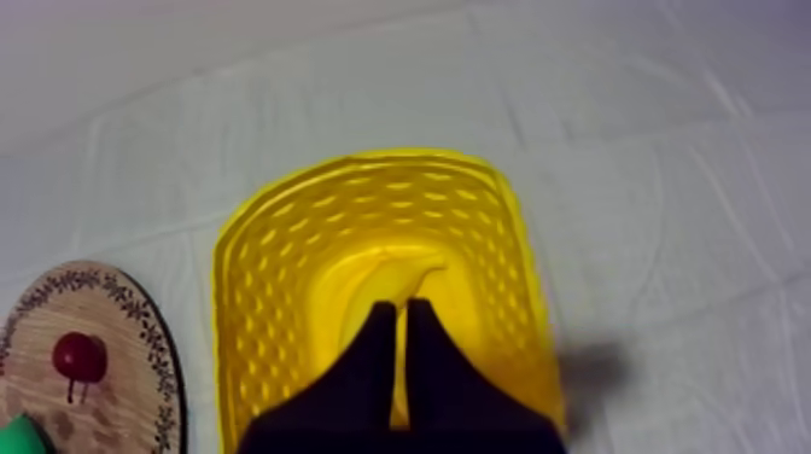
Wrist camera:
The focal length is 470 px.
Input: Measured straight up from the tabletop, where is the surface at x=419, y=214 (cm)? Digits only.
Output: 3.8
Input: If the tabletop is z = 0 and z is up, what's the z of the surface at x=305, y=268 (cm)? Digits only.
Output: 2.0
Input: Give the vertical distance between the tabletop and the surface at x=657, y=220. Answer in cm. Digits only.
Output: 0.0
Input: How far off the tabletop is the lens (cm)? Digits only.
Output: 33.9
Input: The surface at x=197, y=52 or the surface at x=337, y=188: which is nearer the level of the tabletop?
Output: surface at x=197, y=52
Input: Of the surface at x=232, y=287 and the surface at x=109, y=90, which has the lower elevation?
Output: surface at x=109, y=90
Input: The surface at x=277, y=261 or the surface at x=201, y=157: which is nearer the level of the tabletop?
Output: surface at x=201, y=157
